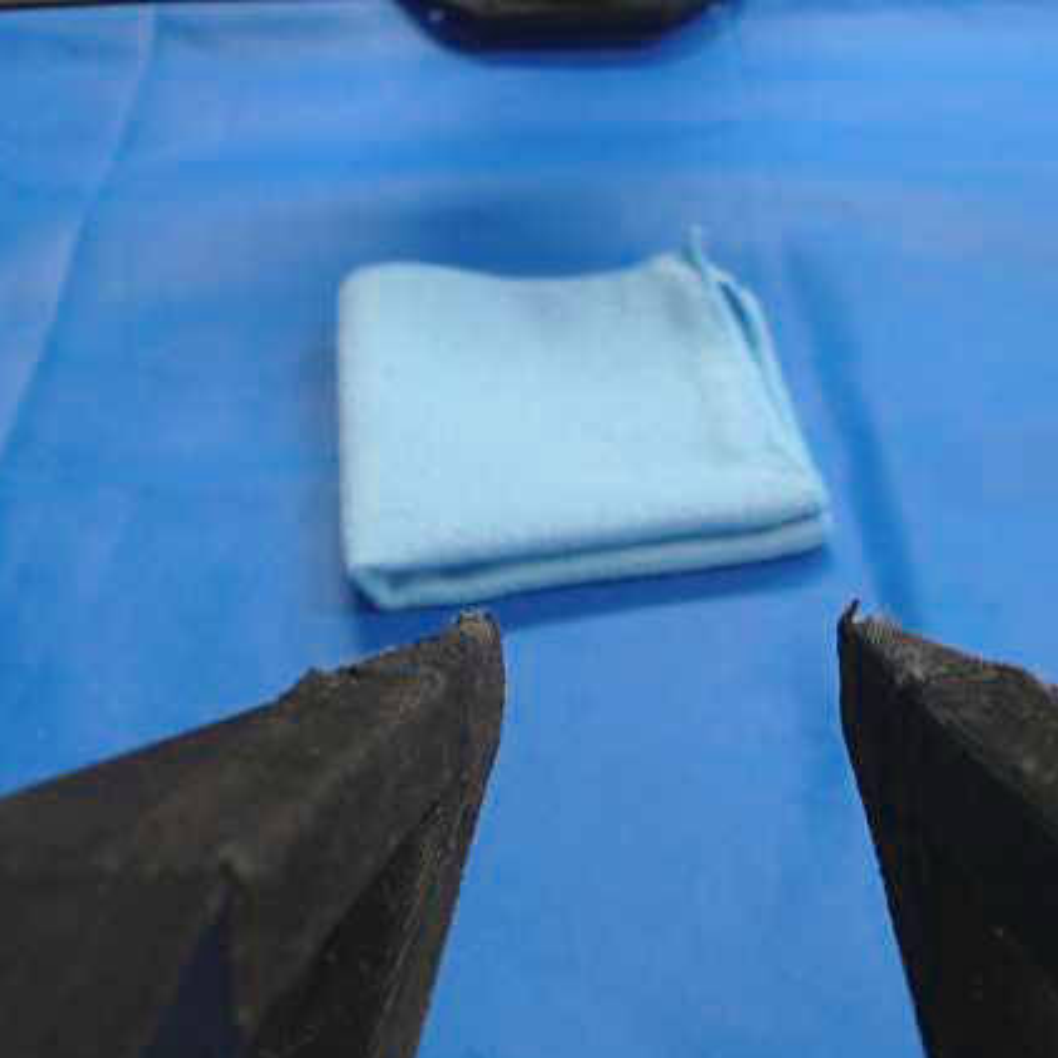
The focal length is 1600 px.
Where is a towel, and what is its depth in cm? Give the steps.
Location: (574, 423)
Edge pixels: (341, 441), (789, 399)
Span in the image = sqrt((789 - 341)^2 + (441 - 399)^2) = 450 px
Actual span ≈ 14.4 cm
Distance from the camera = focal length * actual span / span in the image = 1600 * 14.4 / 450 = 51.2 cm
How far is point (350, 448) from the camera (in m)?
0.489
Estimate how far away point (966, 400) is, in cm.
53.1
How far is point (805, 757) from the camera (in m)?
0.423
